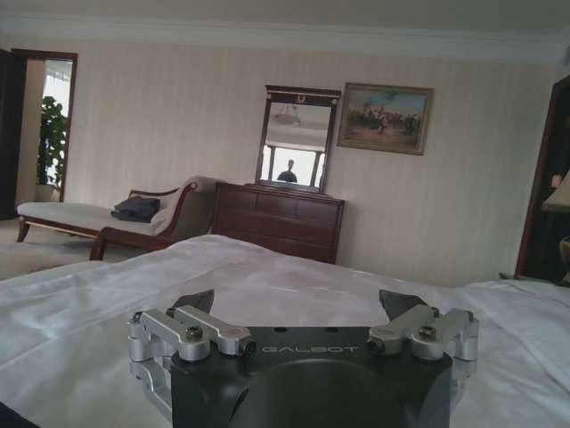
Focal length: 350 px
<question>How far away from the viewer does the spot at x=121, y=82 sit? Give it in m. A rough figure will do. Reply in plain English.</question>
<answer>From where the picture was taken, the spot at x=121, y=82 is about 3.9 m away.</answer>
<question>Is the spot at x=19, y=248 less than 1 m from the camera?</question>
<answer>nope</answer>
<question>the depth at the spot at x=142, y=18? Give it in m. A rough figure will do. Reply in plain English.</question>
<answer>Measured from the camera, the spot at x=142, y=18 is 3.7 m away.</answer>
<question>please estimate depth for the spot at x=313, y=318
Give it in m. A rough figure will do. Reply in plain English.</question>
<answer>Relative to the camera, the spot at x=313, y=318 sits at a depth of 0.8 m.</answer>
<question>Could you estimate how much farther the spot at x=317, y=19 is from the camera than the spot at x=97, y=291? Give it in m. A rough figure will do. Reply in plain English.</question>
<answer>The depth gap between the spot at x=97, y=291 and the farther spot at x=317, y=19 is 2.4 m.</answer>
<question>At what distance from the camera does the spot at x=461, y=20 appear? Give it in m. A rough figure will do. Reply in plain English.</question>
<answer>The camera sees the spot at x=461, y=20 at a depth of 2.9 m.</answer>
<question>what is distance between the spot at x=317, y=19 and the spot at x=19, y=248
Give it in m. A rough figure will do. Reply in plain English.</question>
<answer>In the real scene, the spot at x=317, y=19 and the spot at x=19, y=248 are separated by 3.5 m, point to point.</answer>
